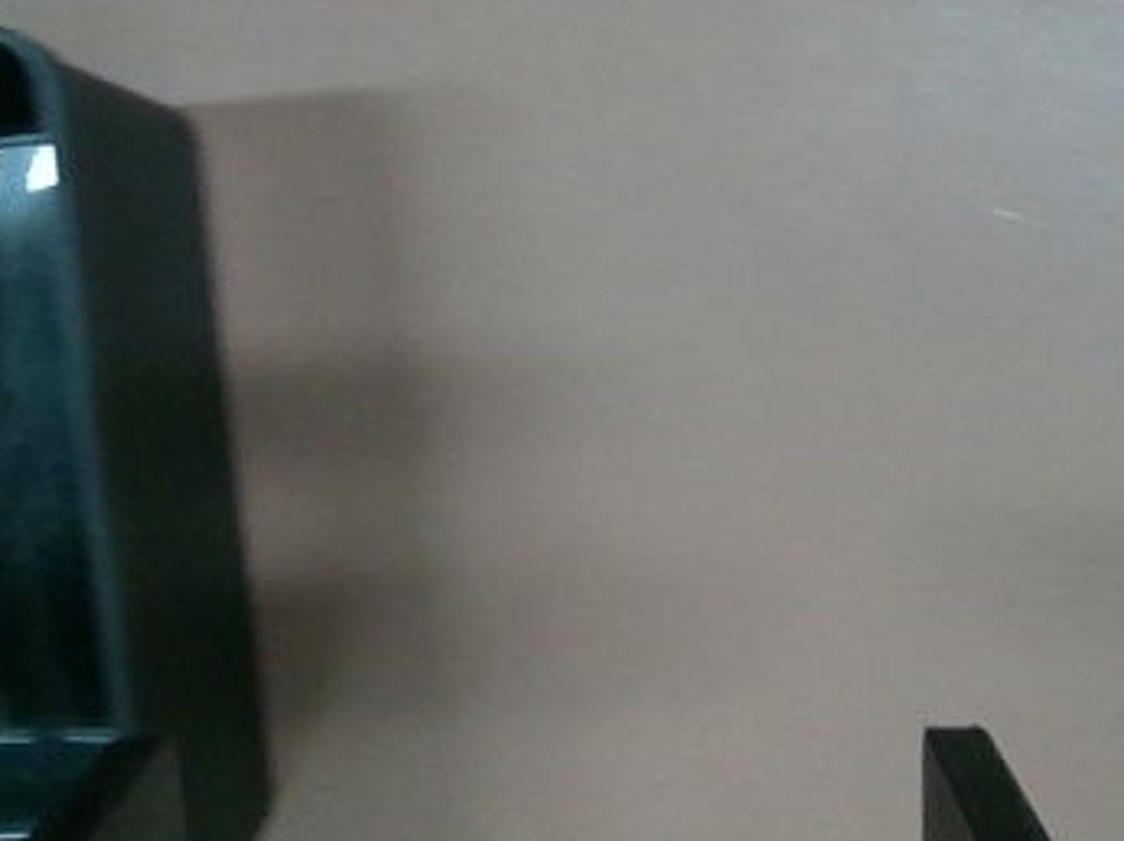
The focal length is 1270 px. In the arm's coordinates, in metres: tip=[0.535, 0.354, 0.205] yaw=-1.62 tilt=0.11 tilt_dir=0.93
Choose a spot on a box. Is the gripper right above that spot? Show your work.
Box: at (190, 487)
Where the gripper would land: (657, 464)
Offset right in the image ≈ -0.118 m
Offset up in the image ≈ 0.003 m
Image right, in the arm's axes = (cos(yaw), sin(yaw)) = (cos(-1.62), sin(-1.62)) = (-0.049, -0.999)
Image up, in the arm's axes = (-sin(yaw), cos(yaw)) = (0.999, -0.049)
Move = offset right * image right + offset up * image up = -0.118 * (-0.049, -0.999) + 0.003 * (0.999, -0.049) = (0.009, 0.118) m
Target = tip + move = (0.535, 0.354) + (0.009, 0.118) = (0.544, 0.472) m
Distance to move = sqrt(0.009^2 + 0.118^2) = 0.118 m
Lined up (within 0.02 m)? 0.118 >= 0.02, so no
